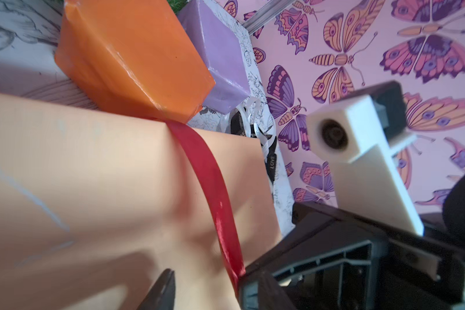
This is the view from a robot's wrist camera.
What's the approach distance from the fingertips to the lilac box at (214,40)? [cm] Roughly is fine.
Around 33 cm
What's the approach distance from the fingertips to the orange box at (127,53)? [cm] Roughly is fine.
Around 15 cm
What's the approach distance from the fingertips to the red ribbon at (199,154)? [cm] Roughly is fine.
Around 5 cm
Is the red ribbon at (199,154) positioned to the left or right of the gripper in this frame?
Left
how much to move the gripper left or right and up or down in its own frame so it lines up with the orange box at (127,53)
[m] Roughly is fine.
Left: 0.09 m and up: 0.10 m
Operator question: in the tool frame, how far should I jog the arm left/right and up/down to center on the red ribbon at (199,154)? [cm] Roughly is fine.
Left: 1 cm and up: 4 cm
